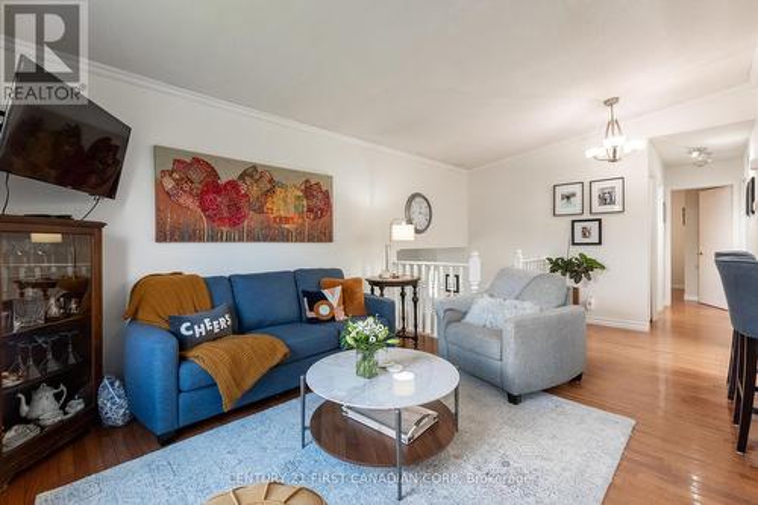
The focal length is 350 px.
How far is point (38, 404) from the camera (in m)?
1.954
